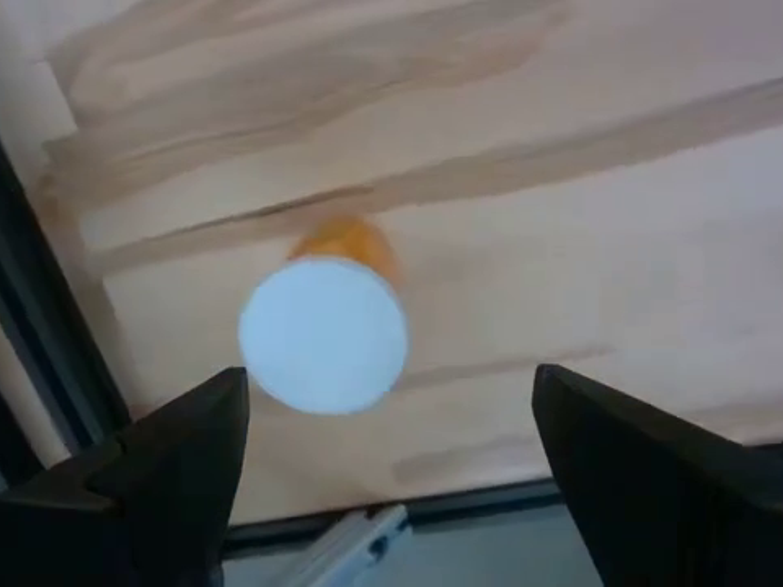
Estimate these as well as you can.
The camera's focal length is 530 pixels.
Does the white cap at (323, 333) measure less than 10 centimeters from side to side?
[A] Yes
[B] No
[A] Yes
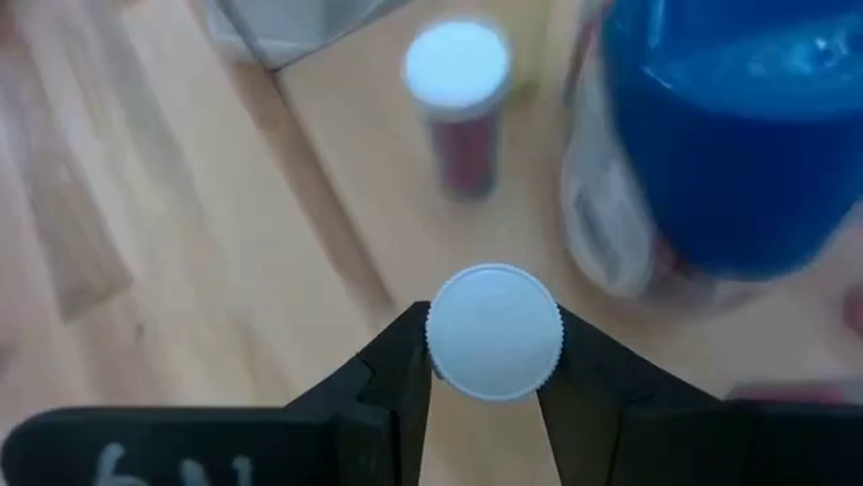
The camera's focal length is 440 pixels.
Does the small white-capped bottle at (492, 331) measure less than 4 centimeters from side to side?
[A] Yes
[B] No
[A] Yes
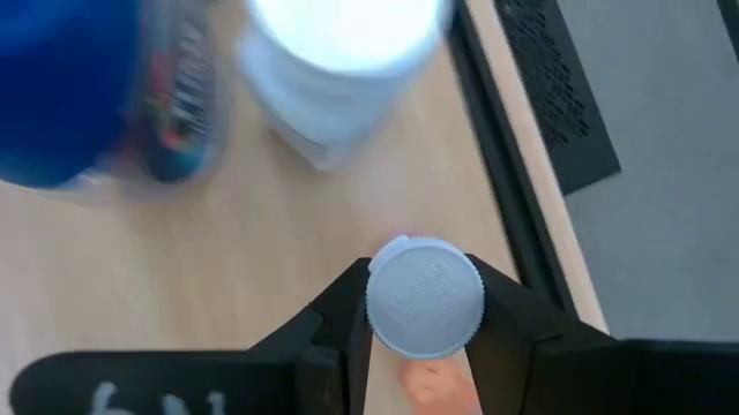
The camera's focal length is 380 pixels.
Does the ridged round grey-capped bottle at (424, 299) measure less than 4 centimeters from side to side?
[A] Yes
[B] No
[A] Yes
